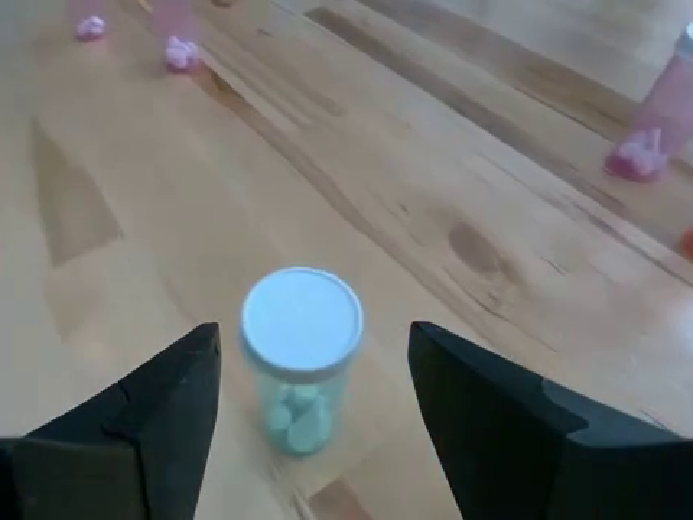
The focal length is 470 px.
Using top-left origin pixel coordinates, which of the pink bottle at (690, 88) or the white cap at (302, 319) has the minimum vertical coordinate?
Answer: the pink bottle
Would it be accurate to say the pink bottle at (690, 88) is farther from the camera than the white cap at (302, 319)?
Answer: yes
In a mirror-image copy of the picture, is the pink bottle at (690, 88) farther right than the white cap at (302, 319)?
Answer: no
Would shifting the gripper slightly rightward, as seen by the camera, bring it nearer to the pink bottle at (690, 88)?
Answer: yes
